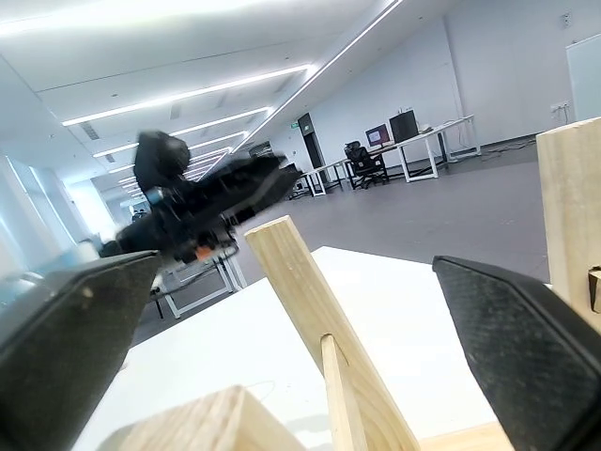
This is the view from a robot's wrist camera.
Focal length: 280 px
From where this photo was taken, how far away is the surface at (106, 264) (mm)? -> 73 mm
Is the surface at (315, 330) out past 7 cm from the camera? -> yes
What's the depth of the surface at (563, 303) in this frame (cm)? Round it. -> 6 cm
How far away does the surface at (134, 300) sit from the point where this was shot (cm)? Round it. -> 8 cm
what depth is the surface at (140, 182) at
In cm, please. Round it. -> 22 cm
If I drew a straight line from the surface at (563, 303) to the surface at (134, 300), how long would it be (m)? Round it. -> 0.11 m
